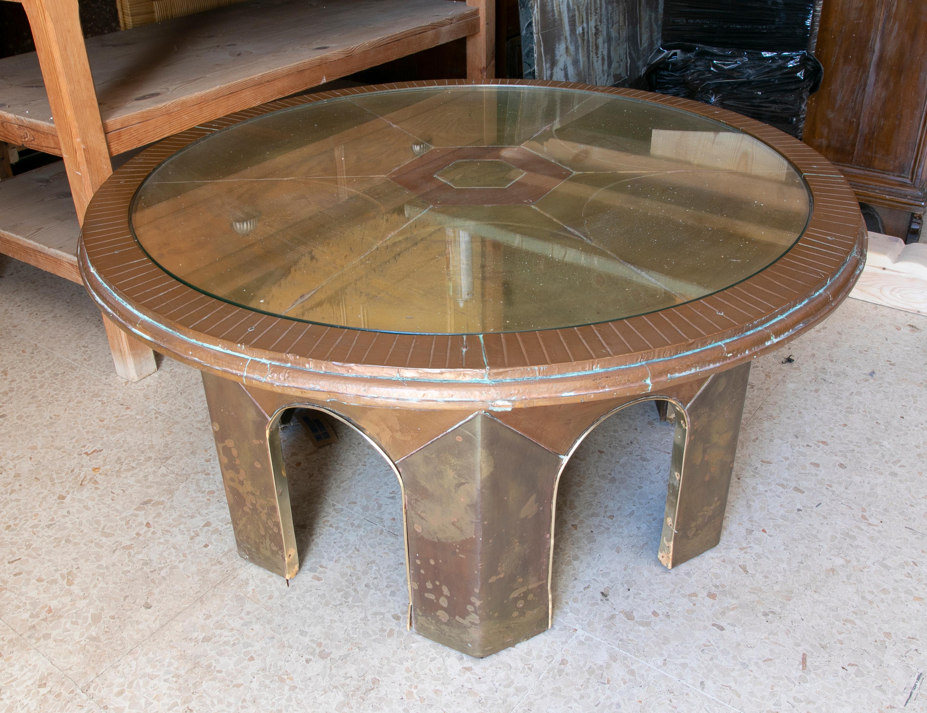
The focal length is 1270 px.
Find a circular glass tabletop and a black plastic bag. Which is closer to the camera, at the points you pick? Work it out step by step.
Circular glass tabletop: at (469, 210), depth: about 203.1 cm
Black plastic bag: at (740, 80), depth: about 323.8 cm
Comparison: 203.1 < 323.8
Closer: circular glass tabletop
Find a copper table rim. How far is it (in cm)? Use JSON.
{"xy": [489, 352], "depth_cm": 168.9}
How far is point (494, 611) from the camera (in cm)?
195.9
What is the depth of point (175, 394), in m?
2.63
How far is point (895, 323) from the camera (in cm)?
284.8
